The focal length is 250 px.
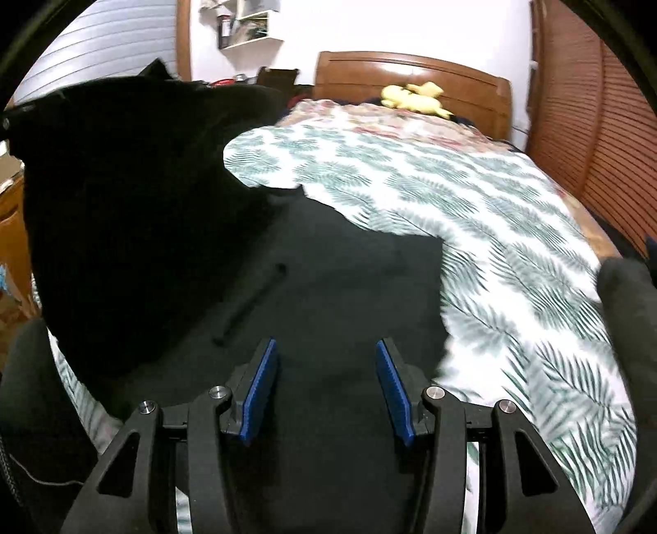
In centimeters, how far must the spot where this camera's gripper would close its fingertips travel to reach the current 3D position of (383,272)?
12.3

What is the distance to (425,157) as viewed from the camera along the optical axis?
2.154 ft

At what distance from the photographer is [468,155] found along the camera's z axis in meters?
0.73

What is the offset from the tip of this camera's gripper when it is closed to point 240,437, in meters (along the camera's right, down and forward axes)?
(-0.027, 0.010, -0.068)

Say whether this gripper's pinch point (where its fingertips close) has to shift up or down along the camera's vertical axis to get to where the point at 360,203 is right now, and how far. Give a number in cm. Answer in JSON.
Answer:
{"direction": "up", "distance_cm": 16.0}

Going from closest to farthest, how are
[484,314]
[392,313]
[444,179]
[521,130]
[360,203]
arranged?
1. [392,313]
2. [484,314]
3. [360,203]
4. [444,179]
5. [521,130]

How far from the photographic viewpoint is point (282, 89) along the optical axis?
3.999 ft

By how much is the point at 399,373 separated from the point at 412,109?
160.4 centimetres

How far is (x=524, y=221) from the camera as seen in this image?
15.25 inches

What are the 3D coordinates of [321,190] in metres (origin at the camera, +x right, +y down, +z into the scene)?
(-0.013, -0.157, 0.440)

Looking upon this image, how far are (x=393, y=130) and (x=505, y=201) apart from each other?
2.549ft

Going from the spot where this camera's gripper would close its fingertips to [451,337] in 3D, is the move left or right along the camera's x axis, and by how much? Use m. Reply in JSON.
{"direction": "right", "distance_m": 0.112}

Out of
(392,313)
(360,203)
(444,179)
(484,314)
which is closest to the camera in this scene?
(392,313)

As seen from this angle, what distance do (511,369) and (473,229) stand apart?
25.2cm

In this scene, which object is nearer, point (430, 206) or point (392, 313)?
point (392, 313)

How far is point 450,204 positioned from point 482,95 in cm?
150.7

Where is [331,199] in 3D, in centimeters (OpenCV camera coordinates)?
(0.5, -13.3, 41.5)

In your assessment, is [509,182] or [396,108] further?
[396,108]

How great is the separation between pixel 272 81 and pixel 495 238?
54.02 inches

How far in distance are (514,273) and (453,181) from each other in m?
0.32

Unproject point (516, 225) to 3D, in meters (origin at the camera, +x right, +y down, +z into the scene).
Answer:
(0.348, -0.099, 0.375)

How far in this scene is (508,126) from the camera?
1.18 m

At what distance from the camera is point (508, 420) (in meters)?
0.06

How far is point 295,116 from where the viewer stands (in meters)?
1.17

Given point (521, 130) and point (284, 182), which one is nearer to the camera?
point (284, 182)

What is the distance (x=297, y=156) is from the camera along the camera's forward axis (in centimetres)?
60.8

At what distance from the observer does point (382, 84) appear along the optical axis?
52.41 inches
